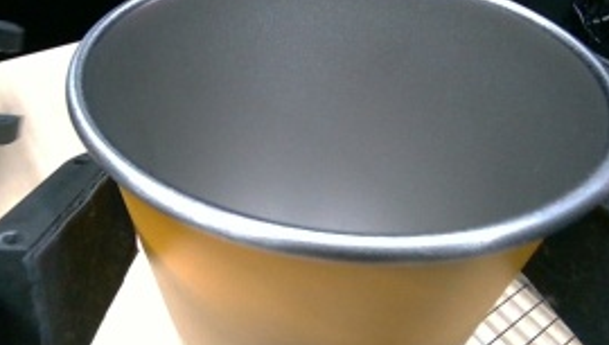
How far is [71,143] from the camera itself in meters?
0.403

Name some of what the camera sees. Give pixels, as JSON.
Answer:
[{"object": "cup", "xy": [339, 179]}]

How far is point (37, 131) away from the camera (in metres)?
0.407

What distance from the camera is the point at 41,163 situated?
1.259ft

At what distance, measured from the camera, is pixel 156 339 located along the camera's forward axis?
0.298 m

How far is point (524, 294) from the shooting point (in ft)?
1.129

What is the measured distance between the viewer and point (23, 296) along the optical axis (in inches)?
2.48

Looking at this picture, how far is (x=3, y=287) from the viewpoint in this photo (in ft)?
0.205

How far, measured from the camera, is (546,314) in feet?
1.102

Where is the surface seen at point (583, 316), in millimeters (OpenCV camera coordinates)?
(44, 23, 82)
